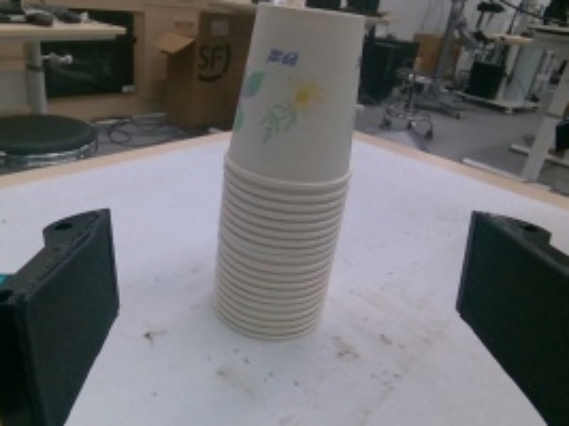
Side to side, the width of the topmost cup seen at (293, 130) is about 6 centimeters.
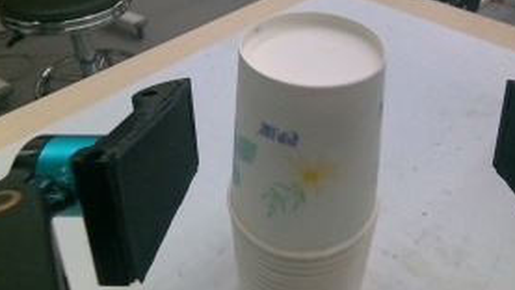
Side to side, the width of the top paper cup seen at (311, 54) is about 5 centimeters.
